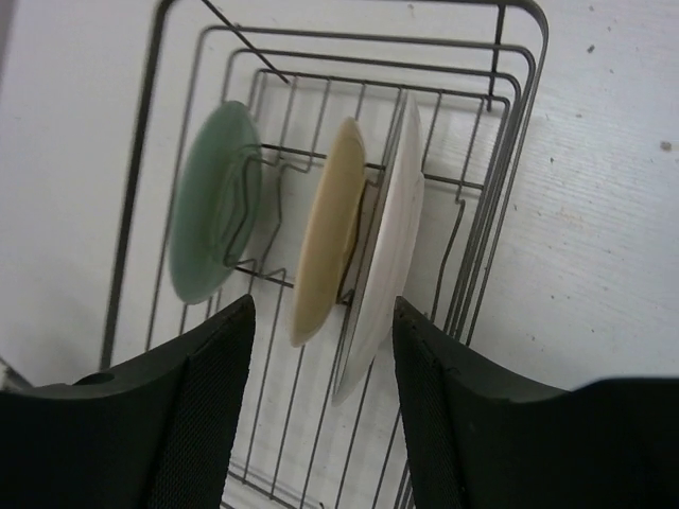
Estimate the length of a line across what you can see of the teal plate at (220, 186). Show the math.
Actual size ≈ 14.4 cm
Edge pixels: (192, 303), (242, 104)
Size in the image = √((242 − 192)² + (303 − 104)²) = 205 px
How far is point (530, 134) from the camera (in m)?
0.29
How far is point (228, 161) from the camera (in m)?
0.27
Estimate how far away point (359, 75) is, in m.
0.34
